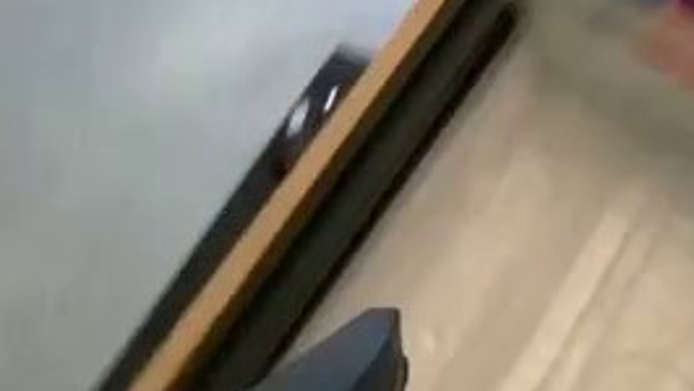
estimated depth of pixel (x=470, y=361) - 26 cm.
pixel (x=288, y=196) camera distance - 28 cm.
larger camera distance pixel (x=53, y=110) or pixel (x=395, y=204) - Pixel (x=53, y=110).
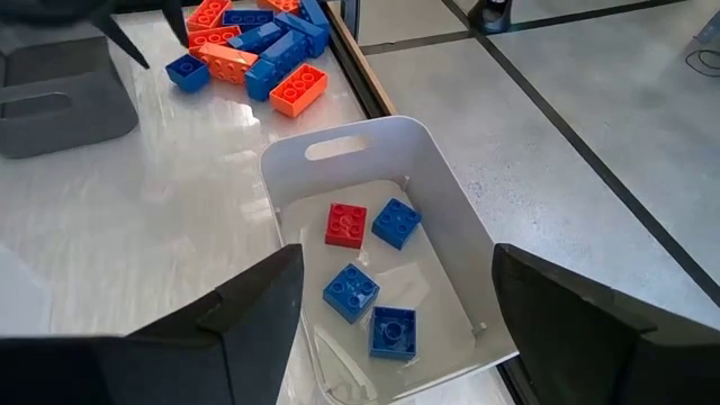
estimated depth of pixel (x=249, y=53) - 41 cm.
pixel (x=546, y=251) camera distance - 127 cm.
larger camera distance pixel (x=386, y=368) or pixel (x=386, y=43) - Pixel (x=386, y=43).
